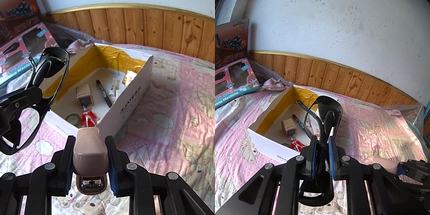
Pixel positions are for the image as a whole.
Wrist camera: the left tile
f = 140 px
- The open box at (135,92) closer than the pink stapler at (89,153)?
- nope
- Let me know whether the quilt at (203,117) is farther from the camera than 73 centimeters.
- nope
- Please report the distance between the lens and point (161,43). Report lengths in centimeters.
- 57.6 centimeters
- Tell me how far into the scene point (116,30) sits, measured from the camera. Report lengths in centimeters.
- 62.4 centimeters
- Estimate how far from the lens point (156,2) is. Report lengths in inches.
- 17.4 inches
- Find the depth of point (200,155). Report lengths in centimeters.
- 28.7 centimeters
